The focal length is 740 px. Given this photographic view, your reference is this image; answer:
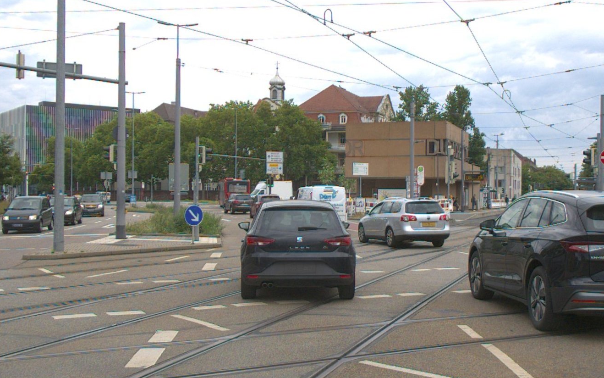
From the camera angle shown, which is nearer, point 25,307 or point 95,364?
point 95,364

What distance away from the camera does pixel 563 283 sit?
8.16 m

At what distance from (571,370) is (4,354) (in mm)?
5313

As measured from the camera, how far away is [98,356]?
711 cm

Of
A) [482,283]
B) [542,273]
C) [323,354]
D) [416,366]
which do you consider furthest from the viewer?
[482,283]

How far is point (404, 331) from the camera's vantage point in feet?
27.6

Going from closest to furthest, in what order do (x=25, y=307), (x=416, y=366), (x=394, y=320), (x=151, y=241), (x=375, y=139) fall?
(x=416, y=366), (x=394, y=320), (x=25, y=307), (x=151, y=241), (x=375, y=139)

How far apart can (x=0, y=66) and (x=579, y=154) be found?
21.2m

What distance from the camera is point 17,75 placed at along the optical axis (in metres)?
26.0

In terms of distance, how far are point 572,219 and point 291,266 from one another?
3.77 meters

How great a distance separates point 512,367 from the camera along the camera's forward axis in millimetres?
6558

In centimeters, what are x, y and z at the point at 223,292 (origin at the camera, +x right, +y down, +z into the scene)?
(-124, 157, 1177)

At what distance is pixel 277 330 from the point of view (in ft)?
28.0

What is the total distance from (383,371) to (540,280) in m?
3.29

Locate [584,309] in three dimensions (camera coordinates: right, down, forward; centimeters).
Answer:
(300, 121, 775)

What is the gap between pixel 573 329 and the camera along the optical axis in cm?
822

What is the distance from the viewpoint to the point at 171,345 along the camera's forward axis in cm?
765

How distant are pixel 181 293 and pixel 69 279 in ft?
10.3

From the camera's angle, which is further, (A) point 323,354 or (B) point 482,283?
(B) point 482,283

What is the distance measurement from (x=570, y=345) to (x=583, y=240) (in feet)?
3.61

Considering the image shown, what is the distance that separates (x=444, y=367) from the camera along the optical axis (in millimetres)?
6576

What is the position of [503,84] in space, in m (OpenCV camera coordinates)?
(7.54, -3.72, 27.46)

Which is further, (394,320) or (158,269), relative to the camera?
(158,269)
